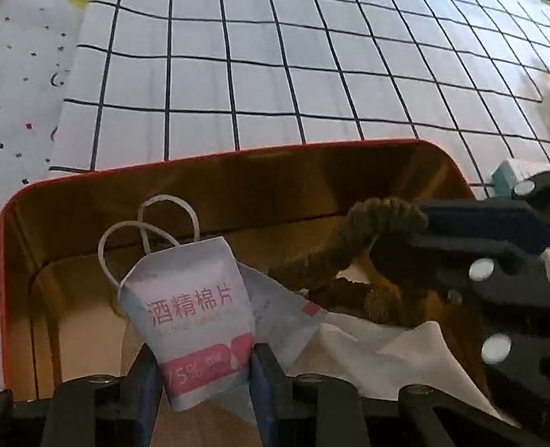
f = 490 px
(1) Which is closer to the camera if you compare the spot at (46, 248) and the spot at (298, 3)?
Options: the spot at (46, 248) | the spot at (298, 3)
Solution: the spot at (46, 248)
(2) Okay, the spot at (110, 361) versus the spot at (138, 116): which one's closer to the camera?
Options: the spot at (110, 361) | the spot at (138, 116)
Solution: the spot at (110, 361)
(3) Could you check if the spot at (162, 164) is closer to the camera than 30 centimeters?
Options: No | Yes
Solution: Yes
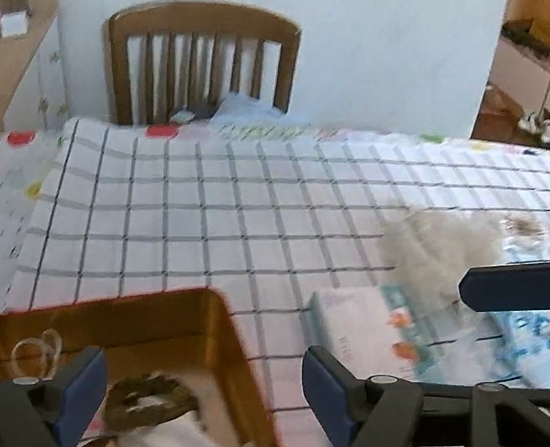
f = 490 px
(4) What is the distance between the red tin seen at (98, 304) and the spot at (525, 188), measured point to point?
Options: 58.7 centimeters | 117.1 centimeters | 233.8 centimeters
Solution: 58.7 centimeters
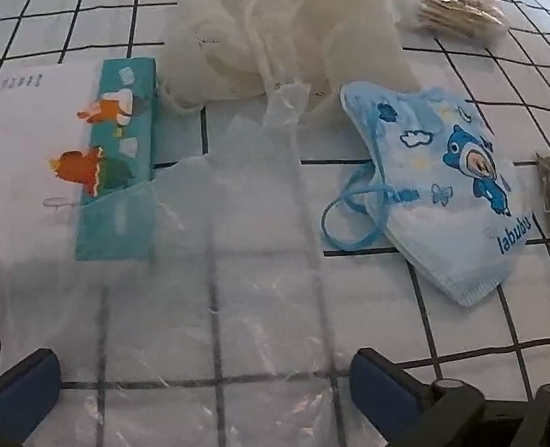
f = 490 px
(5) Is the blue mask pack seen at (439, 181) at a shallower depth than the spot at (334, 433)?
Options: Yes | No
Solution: No
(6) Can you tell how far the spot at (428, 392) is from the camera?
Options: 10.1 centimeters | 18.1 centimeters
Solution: 10.1 centimeters
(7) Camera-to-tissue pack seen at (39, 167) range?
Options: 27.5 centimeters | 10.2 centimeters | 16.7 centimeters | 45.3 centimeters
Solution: 16.7 centimeters
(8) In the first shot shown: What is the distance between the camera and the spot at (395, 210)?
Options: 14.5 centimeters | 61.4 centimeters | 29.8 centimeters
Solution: 14.5 centimeters
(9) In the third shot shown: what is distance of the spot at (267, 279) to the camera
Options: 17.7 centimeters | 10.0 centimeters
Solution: 17.7 centimeters
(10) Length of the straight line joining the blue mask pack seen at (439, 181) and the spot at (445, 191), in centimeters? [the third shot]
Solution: 0.5 centimeters.
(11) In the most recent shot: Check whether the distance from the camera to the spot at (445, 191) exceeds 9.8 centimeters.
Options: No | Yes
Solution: Yes
